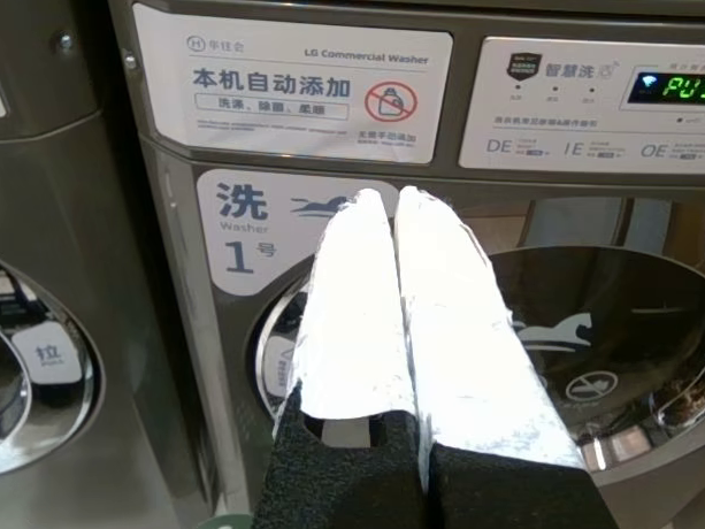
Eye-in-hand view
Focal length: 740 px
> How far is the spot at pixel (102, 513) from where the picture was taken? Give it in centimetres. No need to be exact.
I'd say 110 centimetres.
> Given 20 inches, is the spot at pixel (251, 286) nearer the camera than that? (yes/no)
no
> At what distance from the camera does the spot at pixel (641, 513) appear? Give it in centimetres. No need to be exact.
Around 108 centimetres.
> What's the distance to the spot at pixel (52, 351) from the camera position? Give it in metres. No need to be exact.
Approximately 0.76 metres.
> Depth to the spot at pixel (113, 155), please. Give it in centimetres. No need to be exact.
The camera is 60 centimetres from the spot at pixel (113, 155).
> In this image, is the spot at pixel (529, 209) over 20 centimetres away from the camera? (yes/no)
yes
